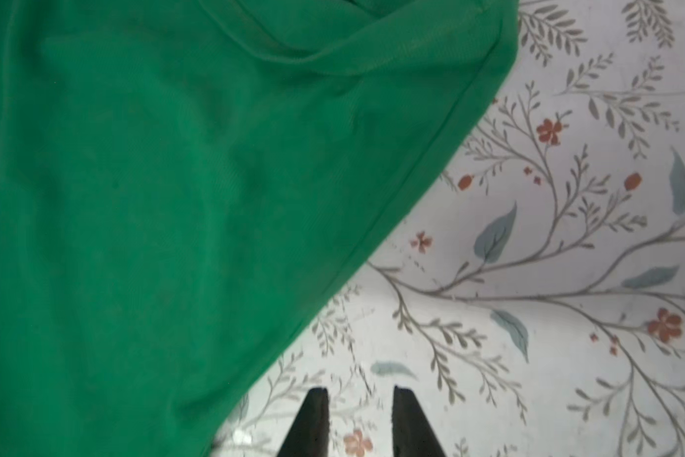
- Which half of the photo, left or right, would you crop off to get rid of the part of the fabric @ <182, 112>?
= left
- If you stood in front of the camera looking at it, would the fabric @ <182, 112> be on your left?
= no
